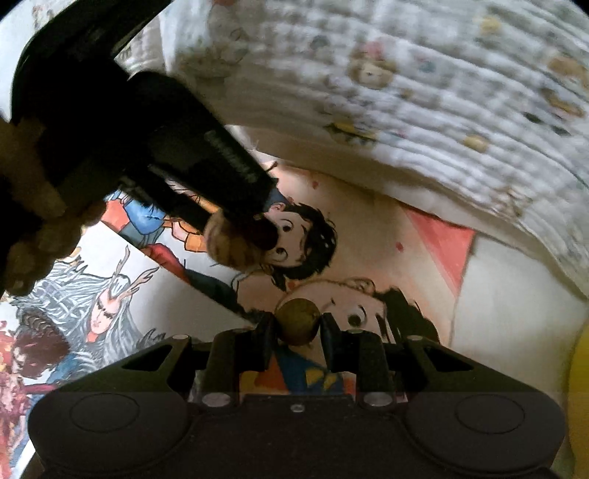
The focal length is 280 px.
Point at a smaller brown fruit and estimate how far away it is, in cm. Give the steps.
Position in the image: (298, 320)
Endpoints: (279, 327), (320, 316)
Size in the image = √((320 − 279)² + (327 − 316)²) = 42 px
Real size ≈ 2.1 cm
Depth = focal length × real size ÷ size in the image = 280 × 2.1 ÷ 42 = 14.0 cm
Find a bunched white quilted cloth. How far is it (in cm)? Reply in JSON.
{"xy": [423, 92], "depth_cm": 13.5}
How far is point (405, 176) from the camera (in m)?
0.20
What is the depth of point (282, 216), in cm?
25.2
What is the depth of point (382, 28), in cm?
11.4
